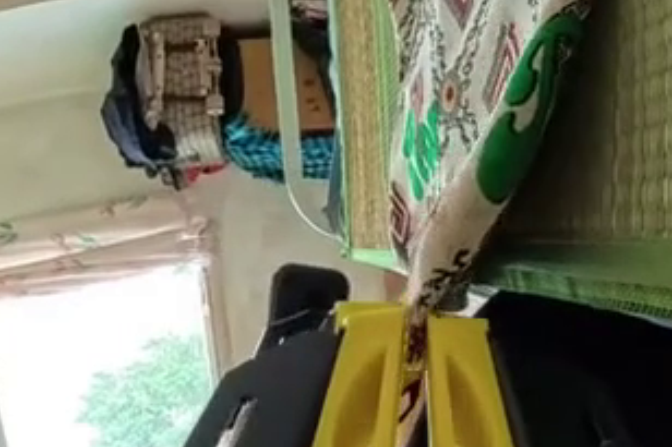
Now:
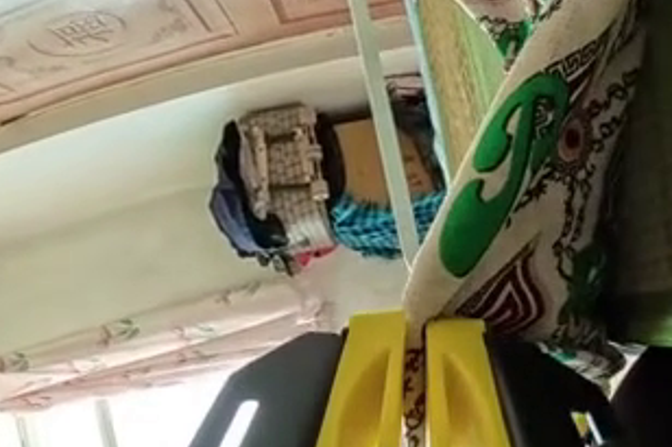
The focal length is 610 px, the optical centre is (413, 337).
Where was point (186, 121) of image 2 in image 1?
[85, 20]
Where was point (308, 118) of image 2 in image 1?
[212, 30]
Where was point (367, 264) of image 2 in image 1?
[257, 186]
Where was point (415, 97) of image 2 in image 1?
[321, 20]
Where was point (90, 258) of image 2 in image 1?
out of view
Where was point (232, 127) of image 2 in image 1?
[132, 31]
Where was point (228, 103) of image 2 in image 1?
[130, 6]
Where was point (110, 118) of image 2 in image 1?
[7, 10]
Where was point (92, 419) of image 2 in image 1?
out of view
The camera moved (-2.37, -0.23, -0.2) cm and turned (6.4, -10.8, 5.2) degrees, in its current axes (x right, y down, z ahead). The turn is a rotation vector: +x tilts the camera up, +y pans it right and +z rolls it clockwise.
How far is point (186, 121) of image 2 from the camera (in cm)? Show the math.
Match in image 1: (85, 20)
Lens distortion: too large to triangulate
Depth ≈ 233.9 cm
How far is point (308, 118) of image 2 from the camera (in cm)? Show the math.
Match in image 1: (212, 30)
Lens distortion: too large to triangulate
Depth ≈ 234.8 cm
